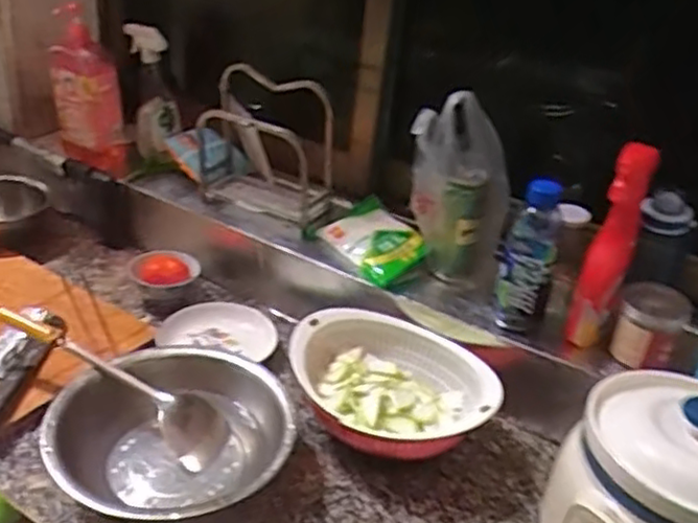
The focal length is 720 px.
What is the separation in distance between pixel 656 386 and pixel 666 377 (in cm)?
1.6

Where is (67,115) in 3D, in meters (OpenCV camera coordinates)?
(-0.490, -0.254, 1.248)

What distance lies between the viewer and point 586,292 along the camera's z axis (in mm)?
914

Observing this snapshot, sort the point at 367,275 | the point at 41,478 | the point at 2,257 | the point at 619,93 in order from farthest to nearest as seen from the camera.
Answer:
the point at 619,93 → the point at 2,257 → the point at 367,275 → the point at 41,478

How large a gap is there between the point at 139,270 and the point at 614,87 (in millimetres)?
1560

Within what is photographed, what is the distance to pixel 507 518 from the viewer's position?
85.0 centimetres

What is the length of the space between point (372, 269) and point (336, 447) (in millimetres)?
262

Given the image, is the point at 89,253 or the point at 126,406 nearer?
the point at 126,406

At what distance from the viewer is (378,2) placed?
1.07m

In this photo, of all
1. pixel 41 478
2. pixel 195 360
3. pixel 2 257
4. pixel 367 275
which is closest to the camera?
pixel 41 478

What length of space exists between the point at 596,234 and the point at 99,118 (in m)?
0.83

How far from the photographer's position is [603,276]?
2.952 feet

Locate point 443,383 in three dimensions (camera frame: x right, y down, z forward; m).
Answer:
(0.130, 0.167, 0.986)

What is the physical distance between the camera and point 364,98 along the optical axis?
1.18 metres

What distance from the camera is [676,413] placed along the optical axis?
70.7 cm

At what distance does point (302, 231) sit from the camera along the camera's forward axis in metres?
1.13

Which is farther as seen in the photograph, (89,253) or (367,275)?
(89,253)

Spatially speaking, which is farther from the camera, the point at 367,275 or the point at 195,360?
the point at 367,275

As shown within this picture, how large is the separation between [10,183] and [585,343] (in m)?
1.01

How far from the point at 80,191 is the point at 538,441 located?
87.8 centimetres

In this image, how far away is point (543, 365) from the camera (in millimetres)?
1031

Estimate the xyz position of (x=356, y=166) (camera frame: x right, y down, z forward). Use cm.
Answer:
(1.4, -16.4, 124.5)

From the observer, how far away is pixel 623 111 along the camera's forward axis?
6.691 feet
